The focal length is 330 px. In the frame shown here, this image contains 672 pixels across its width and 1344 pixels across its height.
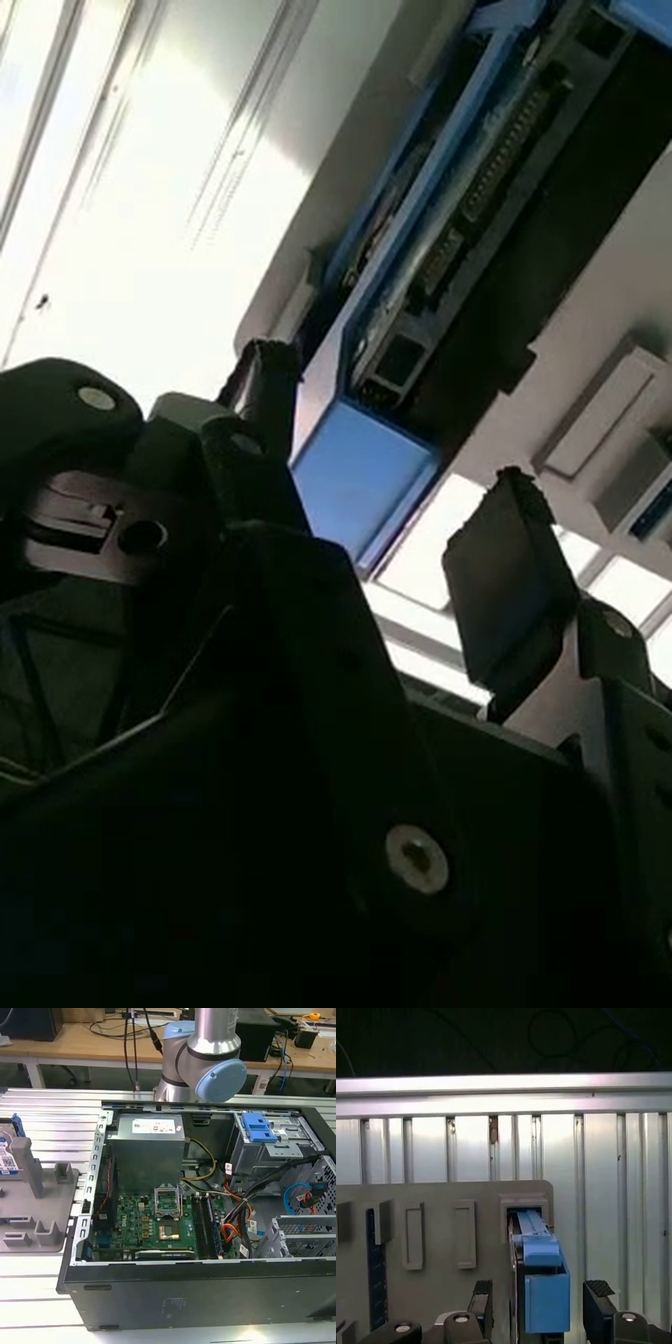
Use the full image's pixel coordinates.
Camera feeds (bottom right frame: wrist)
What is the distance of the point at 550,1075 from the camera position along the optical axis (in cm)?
29.9

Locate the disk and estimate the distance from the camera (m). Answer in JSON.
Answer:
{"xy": [544, 1284], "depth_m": 0.147}

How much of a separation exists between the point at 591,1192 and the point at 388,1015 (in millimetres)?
1122

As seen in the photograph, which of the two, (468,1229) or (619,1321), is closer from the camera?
(619,1321)

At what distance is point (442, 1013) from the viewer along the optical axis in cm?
112.9

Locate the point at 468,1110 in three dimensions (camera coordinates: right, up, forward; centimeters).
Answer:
(-3.2, 6.1, 30.4)

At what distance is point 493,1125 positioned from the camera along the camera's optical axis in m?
0.308

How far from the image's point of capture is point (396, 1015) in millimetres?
1136

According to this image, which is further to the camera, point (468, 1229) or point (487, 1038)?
point (487, 1038)

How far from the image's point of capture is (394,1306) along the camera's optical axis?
30.4 cm

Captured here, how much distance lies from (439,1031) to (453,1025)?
0.173 ft

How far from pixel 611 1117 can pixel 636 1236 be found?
115 mm

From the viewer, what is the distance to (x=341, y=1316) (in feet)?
1.009

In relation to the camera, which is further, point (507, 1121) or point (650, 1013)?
point (650, 1013)

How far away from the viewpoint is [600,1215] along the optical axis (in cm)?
30.5

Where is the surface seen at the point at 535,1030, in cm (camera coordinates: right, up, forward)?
(11.1, 50.7, 112.0)

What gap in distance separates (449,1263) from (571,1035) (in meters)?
1.035

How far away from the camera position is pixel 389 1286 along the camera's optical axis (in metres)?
0.304
